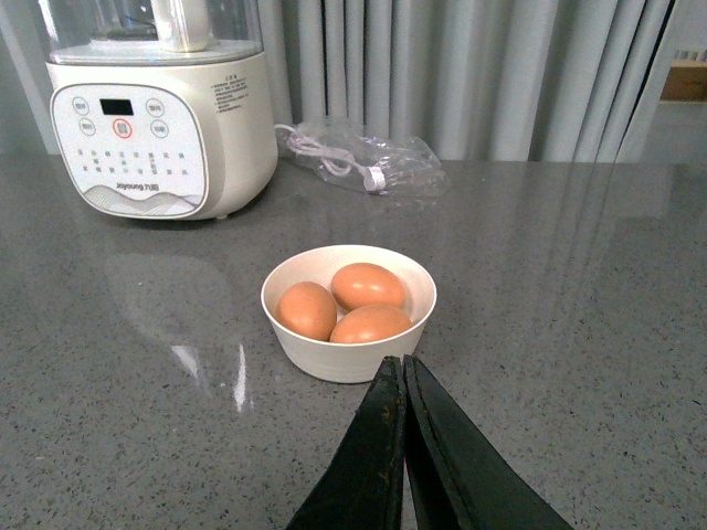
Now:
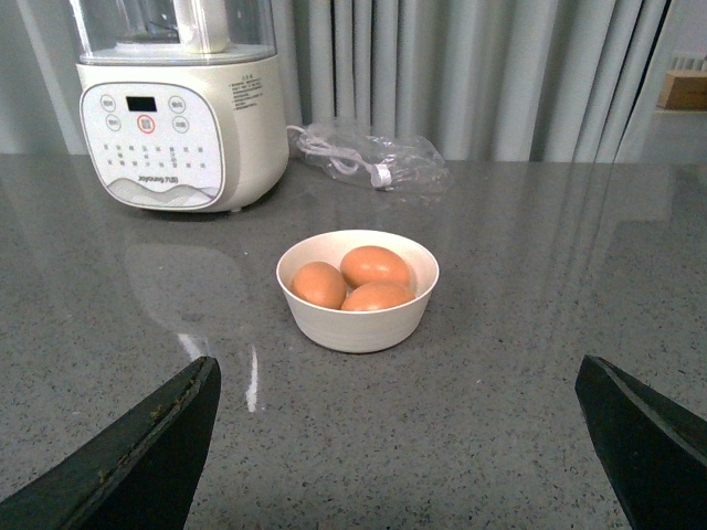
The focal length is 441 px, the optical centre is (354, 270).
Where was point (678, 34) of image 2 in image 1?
[684, 30]
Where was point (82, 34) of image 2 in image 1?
[51, 30]
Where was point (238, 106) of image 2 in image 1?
[221, 108]
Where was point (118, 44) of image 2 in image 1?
[92, 41]
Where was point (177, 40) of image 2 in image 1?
[155, 36]
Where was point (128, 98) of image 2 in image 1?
[102, 101]
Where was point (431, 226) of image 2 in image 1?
[427, 235]
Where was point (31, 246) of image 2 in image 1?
[1, 259]
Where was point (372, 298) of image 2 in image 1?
[365, 326]
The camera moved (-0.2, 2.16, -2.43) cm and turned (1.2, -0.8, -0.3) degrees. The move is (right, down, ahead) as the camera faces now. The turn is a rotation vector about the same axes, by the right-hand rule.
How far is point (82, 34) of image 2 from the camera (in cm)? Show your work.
Match in image 1: (51, 30)
Lens distortion: small
Without the rotation = (51, 30) rotated by (-1.2, 0.8, 0.3) degrees = (64, 42)
Parallax in x = 64 - 82 = -18 px
Pixels from centre = 64 - 354 = -290 px
Depth = (focal length · move right - pixels from centre · move ahead) / parallax = (441 · (-0.2) - (-290) · (-2.43)) / (-18) = (-88.2 - 704.7) / (-18) = -792.9 / (-18) = 44.0 cm
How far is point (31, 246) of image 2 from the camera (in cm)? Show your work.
Match in image 1: (1, 259)
Lens distortion: small
Without the rotation = (1, 259) rotated by (-1.2, 0.8, 0.3) degrees = (11, 266)
Parallax in x = 11 - 31 = -20 px
Pixels from centre = 11 - 354 = -343 px
Depth = (focal length · move right - pixels from centre · move ahead) / parallax = (441 · (-0.2) - (-343) · (-2.43)) / (-20) = (-88.2 - 833.49) / (-20) = -921.69 / (-20) = 46.1 cm
